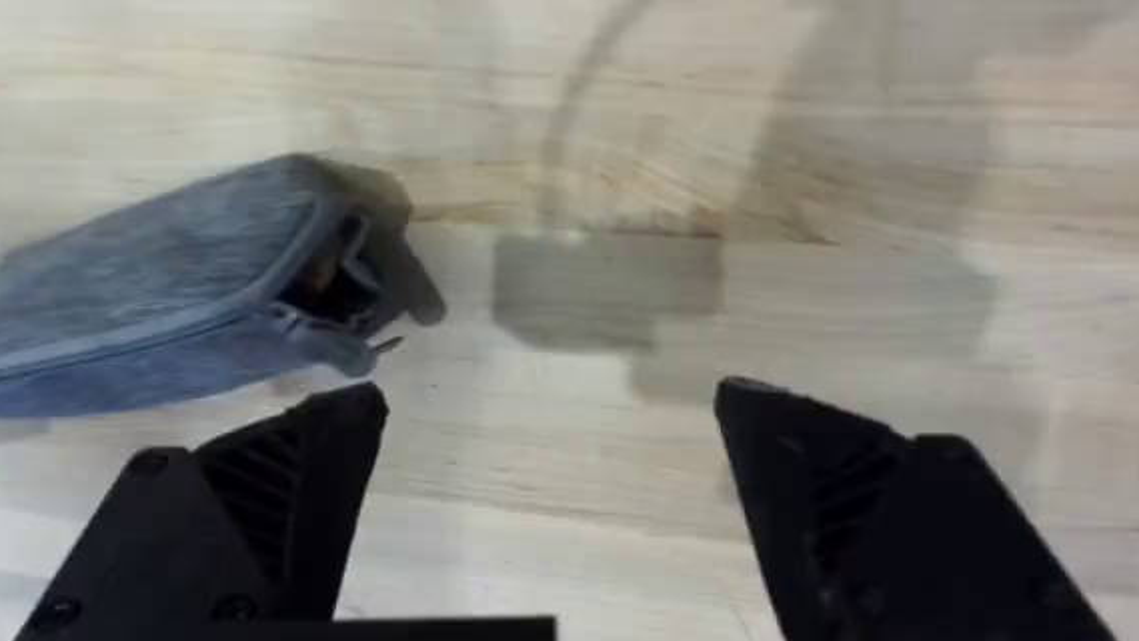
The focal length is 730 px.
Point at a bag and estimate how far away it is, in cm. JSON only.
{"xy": [231, 283], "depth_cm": 25.9}
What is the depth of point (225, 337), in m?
0.27
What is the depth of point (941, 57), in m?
0.25
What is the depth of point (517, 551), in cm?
36.0
